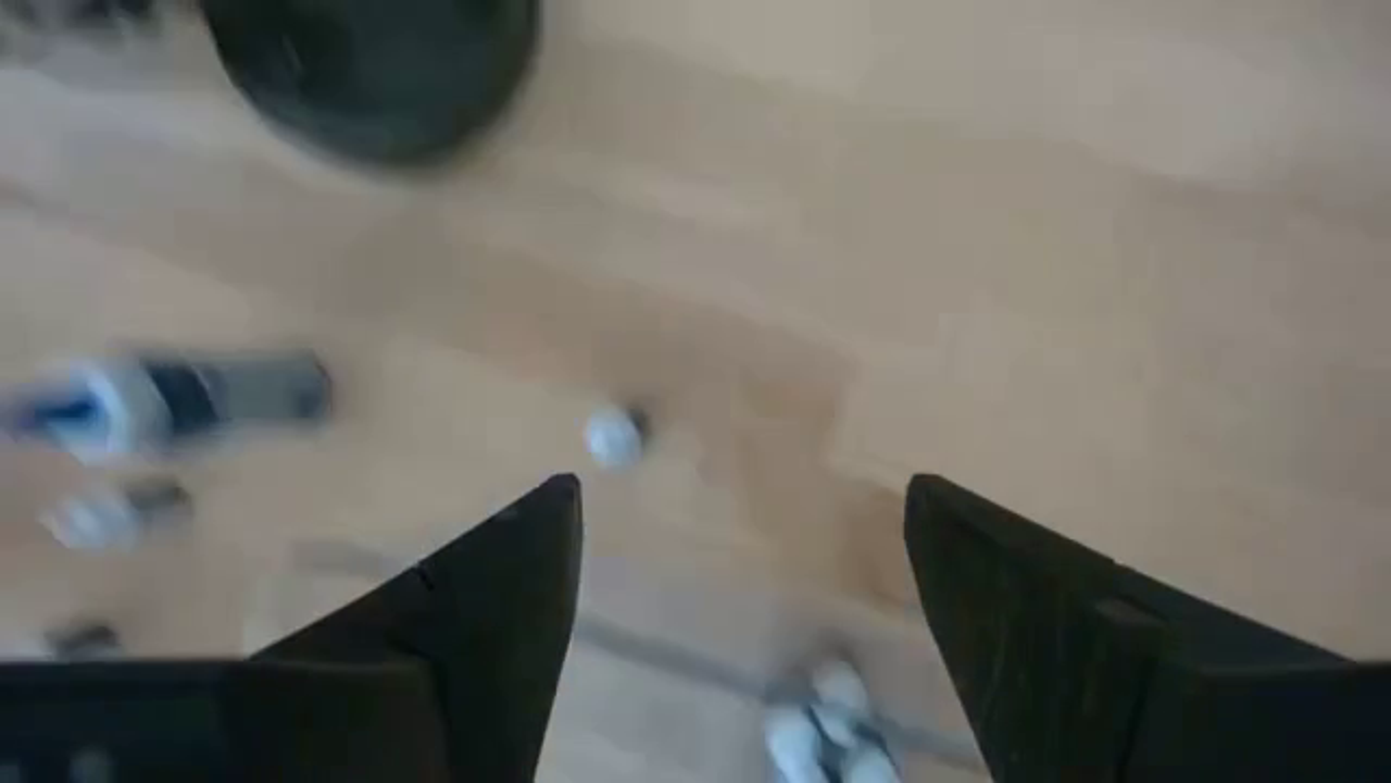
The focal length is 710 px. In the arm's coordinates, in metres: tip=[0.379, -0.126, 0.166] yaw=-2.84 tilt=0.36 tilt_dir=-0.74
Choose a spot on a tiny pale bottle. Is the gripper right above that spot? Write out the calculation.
Tiny pale bottle: at (613, 438)
Spot straight below the gripper: (803, 417)
Error right in the image ≈ -0.067 m
Error up in the image ≈ -0.005 m
Image right, in the arm's axes = (cos(yaw), sin(yaw)) = (cos(-2.84), sin(-2.84)) = (-0.955, -0.297)
Image up, in the arm's axes = (-sin(yaw), cos(yaw)) = (0.297, -0.955)
Move = error right × image right + error up × image up = -0.067 × (-0.955, -0.297) + (-0.005) × (0.297, -0.955) = (0.062, 0.025) m
Target = tip + move = (0.379, -0.126) + (0.062, 0.025) = (0.441, -0.101) m
Distance to move = √(0.062² + 0.025²) = 0.067 m
Lined up (within 0.02 m)? 0.067 ≥ 0.02, so no
